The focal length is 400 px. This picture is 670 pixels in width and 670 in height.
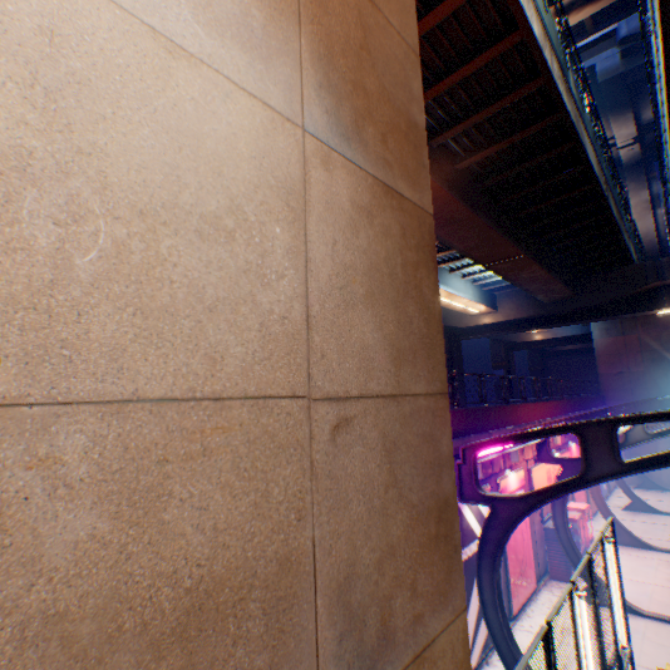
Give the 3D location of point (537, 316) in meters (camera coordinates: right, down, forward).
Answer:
(14.78, -1.33, 28.62)

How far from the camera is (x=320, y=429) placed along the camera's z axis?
2.03 metres

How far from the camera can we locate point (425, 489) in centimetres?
268

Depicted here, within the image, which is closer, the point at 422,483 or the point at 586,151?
the point at 422,483

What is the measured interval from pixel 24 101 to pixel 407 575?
2804 millimetres

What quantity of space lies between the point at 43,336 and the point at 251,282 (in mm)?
815

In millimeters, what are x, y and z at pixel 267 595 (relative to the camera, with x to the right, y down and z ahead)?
(-274, 1073, 1673)

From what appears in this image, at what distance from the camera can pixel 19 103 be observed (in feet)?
4.18

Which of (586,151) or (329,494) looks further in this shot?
(586,151)

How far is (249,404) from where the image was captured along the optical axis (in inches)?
68.3

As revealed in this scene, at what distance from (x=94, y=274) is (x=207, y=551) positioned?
106 centimetres

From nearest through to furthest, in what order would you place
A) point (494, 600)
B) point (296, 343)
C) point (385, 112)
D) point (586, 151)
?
point (296, 343)
point (385, 112)
point (494, 600)
point (586, 151)

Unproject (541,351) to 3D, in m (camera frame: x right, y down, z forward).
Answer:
(28.55, 2.32, 54.26)

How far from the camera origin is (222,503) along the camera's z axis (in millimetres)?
1583

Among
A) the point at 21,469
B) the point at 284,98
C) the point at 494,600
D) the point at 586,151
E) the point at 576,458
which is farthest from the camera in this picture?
the point at 576,458

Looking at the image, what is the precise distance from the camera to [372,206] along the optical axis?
2.67 metres

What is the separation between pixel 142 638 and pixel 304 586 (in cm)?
71

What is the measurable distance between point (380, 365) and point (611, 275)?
2905cm

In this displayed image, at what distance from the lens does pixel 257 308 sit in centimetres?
184

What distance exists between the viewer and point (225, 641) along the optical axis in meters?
1.51

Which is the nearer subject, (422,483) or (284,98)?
(284,98)

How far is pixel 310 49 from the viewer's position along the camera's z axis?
7.91 ft

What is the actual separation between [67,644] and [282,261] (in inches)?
61.9
